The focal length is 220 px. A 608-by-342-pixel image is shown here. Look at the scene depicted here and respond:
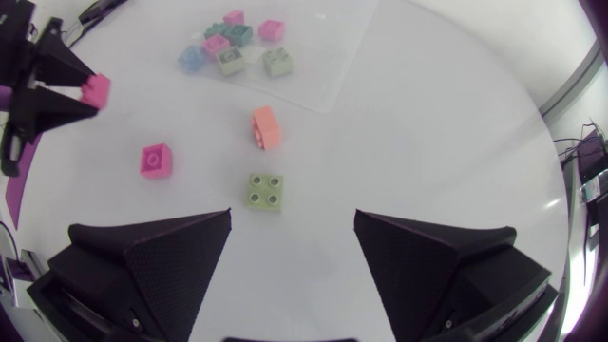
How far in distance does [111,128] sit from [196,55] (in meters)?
0.169

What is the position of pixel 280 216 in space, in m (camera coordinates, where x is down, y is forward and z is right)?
(0.053, 0.200, -0.014)

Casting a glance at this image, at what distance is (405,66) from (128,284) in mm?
389

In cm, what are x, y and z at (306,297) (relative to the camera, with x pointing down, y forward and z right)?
(12.6, 16.9, 1.0)

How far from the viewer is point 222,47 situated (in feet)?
0.865

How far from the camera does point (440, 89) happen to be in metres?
0.283

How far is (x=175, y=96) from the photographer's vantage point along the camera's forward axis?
10.00 inches

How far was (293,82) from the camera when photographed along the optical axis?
0.873 ft

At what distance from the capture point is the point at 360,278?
0.176 metres

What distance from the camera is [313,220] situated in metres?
0.199

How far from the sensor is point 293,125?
0.786 ft

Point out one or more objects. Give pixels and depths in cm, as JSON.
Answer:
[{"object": "green brick", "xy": [266, 190], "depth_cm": 18.8}]

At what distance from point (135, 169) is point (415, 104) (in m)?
0.379

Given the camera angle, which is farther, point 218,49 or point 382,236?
point 218,49

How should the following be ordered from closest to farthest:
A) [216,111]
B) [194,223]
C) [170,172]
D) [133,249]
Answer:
1. [133,249]
2. [194,223]
3. [170,172]
4. [216,111]

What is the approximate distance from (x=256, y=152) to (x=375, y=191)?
0.131 metres

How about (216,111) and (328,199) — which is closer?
(328,199)

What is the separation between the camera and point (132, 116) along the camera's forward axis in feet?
0.790
